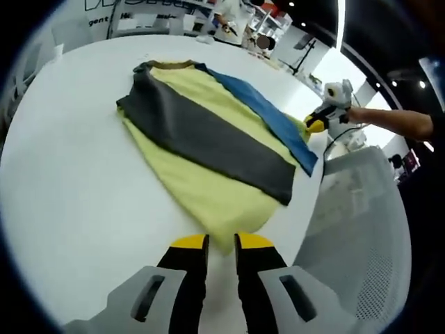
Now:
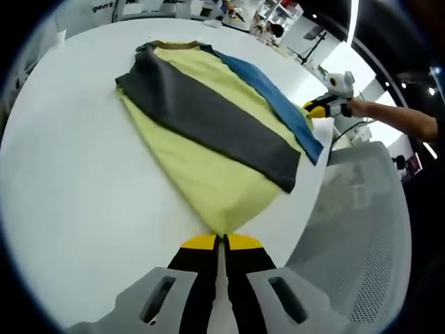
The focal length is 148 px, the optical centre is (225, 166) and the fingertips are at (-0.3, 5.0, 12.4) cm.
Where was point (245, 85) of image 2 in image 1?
[240, 104]
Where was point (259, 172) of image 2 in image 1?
[257, 188]
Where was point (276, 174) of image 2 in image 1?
[273, 189]
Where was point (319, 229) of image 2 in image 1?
[319, 238]
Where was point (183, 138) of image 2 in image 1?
[185, 159]
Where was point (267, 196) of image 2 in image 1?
[266, 210]
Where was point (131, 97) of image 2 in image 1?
[132, 120]
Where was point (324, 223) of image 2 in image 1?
[323, 230]
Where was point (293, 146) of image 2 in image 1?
[288, 160]
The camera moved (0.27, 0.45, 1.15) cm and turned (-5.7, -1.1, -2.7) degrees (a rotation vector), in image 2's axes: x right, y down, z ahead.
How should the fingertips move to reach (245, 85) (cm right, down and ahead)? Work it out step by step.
Match in image 1: (240, 104)
Lens distortion: too large to triangulate
Depth ~ 25.7 cm
Right of the camera ~ 4.0 cm
Down from the camera ~ -15.8 cm
From the fingertips = (right, down, depth) - fingertips = (4.0, -15.8, 25.7) - (-0.3, 5.0, 12.4) = (4.3, -20.8, 13.3) cm
Between the fingers? no
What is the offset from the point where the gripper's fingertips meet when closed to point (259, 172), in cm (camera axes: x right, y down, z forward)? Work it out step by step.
Match in image 1: (257, 188)
Lens distortion: small
With the camera's turn undone = (257, 188) rotated by (5.7, 1.1, 2.7) degrees = (259, 175)
Disparity in y = 175 - 172 = 3 px, too small to triangulate
Depth ~ 17.7 cm
Right of the camera = (x - centre x) * depth / focal length = (259 - 225) * 17.7 / 148 = 4.1 cm
Down from the camera = (y - centre y) * depth / focal length = (172 - 166) * 17.7 / 148 = 0.7 cm
From the fingertips = (right, down, depth) - fingertips = (4.1, 0.7, 17.7) - (-0.3, 5.0, 12.4) = (4.4, -4.3, 5.3) cm
Between the fingers? no
